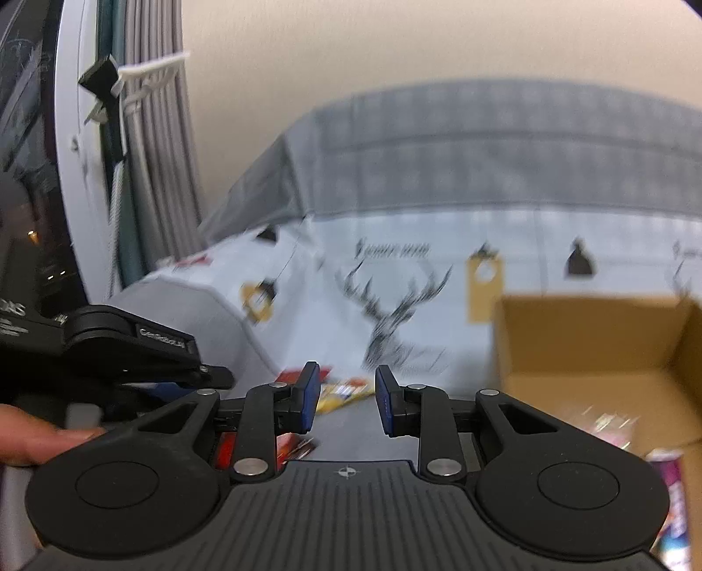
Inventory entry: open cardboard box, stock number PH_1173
From the camera's point of view, is the spot at pixel (x=251, y=423) or the open cardboard box located at (x=592, y=350) farther away?
Answer: open cardboard box located at (x=592, y=350)
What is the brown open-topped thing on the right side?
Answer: A cardboard box
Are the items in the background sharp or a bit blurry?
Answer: A bit blurry
Which one's nearer, the spot at pixel (x=159, y=508) or the spot at pixel (x=306, y=53)?
Answer: spot at pixel (x=159, y=508)
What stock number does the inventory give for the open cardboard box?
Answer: The inventory gives the stock number PH_1173 for the open cardboard box.
How far off is the yellow packet located at (x=338, y=395) from whoever took this picture? [inches] Number only.
Answer: 15.1
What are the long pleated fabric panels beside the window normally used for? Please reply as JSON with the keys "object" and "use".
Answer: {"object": "curtains", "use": "covering a window to block light and give privacy"}
Which of the deer-print sheet located at (x=395, y=308) or the red pack located at (x=294, y=443) is the shorter distance from the camera?
Answer: red pack
